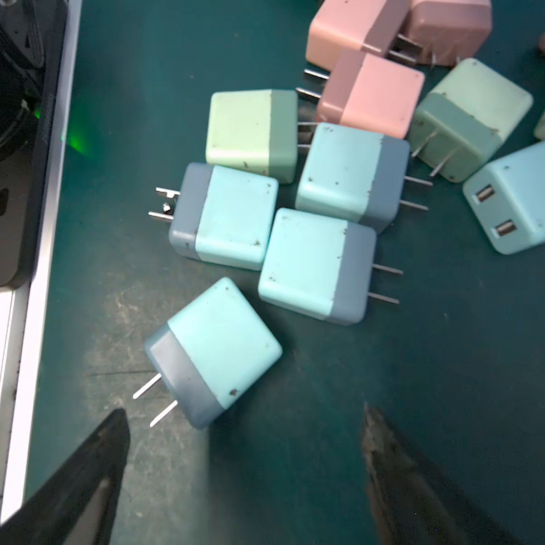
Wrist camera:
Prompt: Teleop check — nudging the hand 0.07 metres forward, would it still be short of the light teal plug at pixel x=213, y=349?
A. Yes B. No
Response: B

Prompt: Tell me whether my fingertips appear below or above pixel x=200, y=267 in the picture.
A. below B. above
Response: A

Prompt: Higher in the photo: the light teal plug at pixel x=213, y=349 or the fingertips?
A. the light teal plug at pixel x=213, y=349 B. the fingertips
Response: A

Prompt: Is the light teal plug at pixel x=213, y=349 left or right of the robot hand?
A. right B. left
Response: B

